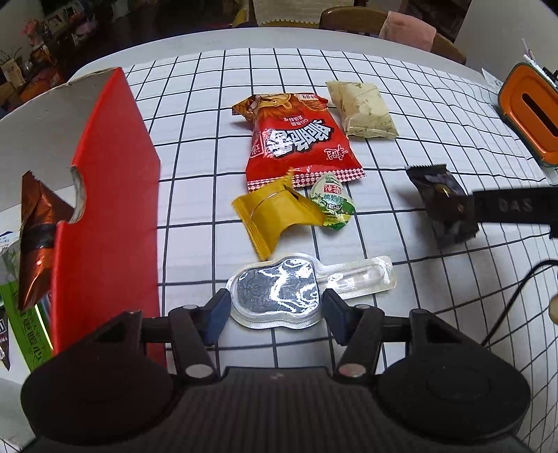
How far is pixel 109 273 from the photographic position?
110 mm

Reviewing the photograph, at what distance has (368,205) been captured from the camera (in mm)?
218

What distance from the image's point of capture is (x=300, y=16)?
4.340 ft

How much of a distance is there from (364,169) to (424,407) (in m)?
0.225

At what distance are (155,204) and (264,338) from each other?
137 millimetres

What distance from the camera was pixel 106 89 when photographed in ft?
0.372

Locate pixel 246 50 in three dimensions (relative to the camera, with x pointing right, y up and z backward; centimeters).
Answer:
(-4.7, 28.5, -33.6)

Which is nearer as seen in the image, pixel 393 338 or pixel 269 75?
pixel 393 338

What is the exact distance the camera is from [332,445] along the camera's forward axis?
1.44 inches

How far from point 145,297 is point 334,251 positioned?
5.49 inches

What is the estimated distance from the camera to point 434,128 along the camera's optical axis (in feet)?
0.925

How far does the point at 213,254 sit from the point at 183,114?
0.175 meters

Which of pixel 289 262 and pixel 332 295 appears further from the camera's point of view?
pixel 289 262

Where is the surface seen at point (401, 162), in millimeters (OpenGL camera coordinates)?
(131, 74, -245)

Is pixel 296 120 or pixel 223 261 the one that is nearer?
pixel 223 261

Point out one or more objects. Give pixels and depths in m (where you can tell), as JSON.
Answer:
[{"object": "worktop", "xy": [195, 195], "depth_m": 0.213}, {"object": "red box", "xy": [105, 209], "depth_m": 0.113}, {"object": "brown foil packet", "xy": [37, 237]}, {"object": "foil-topped blister pack", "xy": [277, 296], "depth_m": 0.166}]

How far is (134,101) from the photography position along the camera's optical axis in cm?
15.3

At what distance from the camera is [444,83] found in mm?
349
